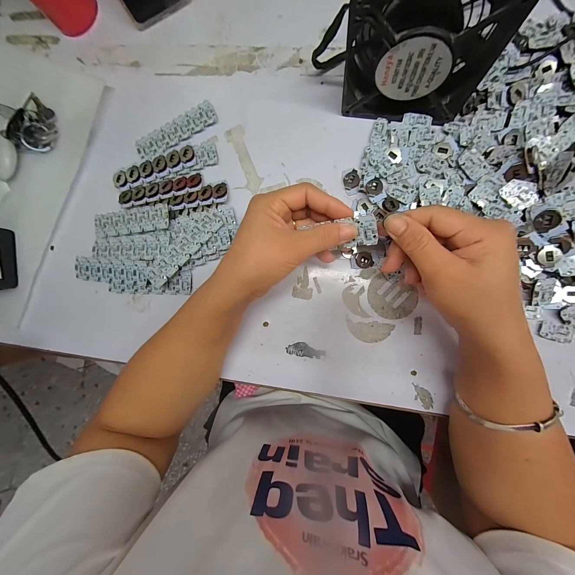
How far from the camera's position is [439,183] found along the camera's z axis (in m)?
0.257

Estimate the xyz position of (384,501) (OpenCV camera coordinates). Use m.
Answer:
(0.077, 0.169, 0.191)

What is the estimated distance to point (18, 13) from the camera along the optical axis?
0.344 m

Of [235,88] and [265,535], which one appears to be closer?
[265,535]

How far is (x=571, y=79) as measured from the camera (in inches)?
9.39

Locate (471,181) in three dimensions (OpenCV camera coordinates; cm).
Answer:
(19.8, -11.4, 26.0)

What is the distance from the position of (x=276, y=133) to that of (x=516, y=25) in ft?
0.701

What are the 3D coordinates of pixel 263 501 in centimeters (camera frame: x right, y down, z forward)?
(-1.8, 16.0, 18.1)

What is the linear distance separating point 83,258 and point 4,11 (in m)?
0.390

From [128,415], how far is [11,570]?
100mm

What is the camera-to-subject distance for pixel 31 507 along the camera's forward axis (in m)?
0.179

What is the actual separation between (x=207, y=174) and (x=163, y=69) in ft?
0.510

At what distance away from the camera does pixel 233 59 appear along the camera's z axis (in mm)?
302

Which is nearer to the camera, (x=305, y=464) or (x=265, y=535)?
(x=265, y=535)

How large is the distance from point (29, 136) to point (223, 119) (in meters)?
0.250

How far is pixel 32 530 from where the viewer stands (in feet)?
0.541

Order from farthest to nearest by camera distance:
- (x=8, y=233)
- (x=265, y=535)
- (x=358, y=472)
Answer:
(x=8, y=233) > (x=358, y=472) > (x=265, y=535)

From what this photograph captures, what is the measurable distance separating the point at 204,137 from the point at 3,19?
0.366 metres

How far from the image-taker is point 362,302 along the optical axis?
277 mm

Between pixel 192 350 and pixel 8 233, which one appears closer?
pixel 192 350

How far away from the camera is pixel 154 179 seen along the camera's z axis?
30.0 centimetres

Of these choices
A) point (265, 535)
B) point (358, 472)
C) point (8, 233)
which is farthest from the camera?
point (8, 233)

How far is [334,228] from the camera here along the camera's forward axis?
0.207 m
